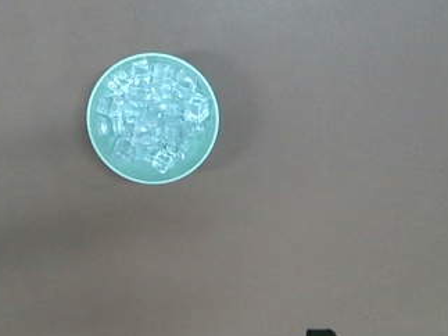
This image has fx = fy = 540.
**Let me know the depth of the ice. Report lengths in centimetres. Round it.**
57 cm

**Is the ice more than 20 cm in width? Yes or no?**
no

